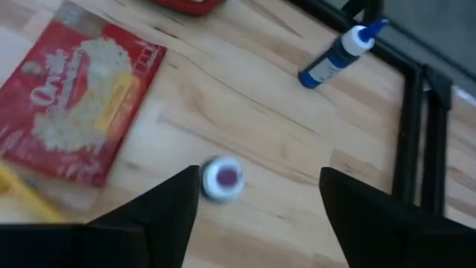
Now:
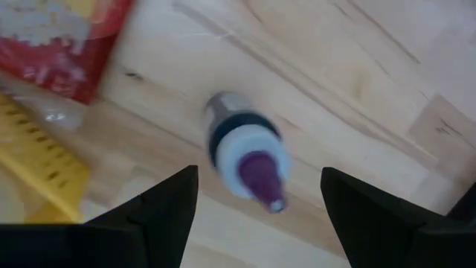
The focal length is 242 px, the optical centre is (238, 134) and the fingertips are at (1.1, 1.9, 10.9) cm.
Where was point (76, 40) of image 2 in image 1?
[96, 146]
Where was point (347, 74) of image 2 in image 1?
[274, 144]
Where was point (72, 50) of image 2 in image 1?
[93, 153]
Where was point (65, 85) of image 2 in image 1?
[85, 176]
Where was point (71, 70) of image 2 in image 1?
[90, 165]
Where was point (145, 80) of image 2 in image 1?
[139, 168]
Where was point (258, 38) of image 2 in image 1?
[214, 132]
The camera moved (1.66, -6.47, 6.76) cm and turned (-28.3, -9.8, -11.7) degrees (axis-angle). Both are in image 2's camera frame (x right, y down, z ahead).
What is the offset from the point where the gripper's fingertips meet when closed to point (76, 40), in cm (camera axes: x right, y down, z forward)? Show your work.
Match in image 1: (96, 146)
Lens distortion: small
Corrected for the turn = (96, 146) rotated by (28.3, 9.8, 11.7) degrees = (146, -4)
Parallax in x = 146 - 76 = 70 px
Pixels from centre = 146 - 238 = -92 px
Depth = (focal length * move right - pixels from centre * move ahead) / parallax = (242 * 1.66 - (-92) * 6.76) / 70 = (401.72 - (-621.92)) / 70 = 1023.64 / 70 = 14.6 cm
Right of the camera ~ -9.9 cm
Down from the camera ~ -5.8 cm
Offset = (right, down, depth) - fingertips = (-9.9, -5.8, 14.6) - (1.1, 1.9, 10.9) = (-11.0, -7.7, 3.7) cm
Between the fingers? no
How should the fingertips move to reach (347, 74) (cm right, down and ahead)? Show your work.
Match in image 1: (274, 144)
Lens distortion: small
Corrected for the turn = (274, 144) rotated by (28.3, 9.8, 11.7) degrees = (335, 28)
Parallax in y = 28 - 74 = -46 px
Pixels from centre = 28 - 134 = -106 px
Depth = (focal length * move down - pixels from centre * move ahead) / parallax = (242 * (-6.47) - (-106) * 6.76) / (-46) = (-1565.74 - (-716.56)) / (-46) = -849.18 / (-46) = 18.5 cm
Right of the camera = (x - centre x) * depth / focal length = (347 - 238) * 18.5 / 242 = 8.3 cm
Down from the camera = (y - centre y) * depth / focal length = (74 - 134) * 18.5 / 242 = -4.6 cm
Offset = (right, down, depth) - fingertips = (8.3, -4.6, 18.5) - (1.1, 1.9, 10.9) = (7.2, -6.5, 7.6) cm
Between the fingers? no
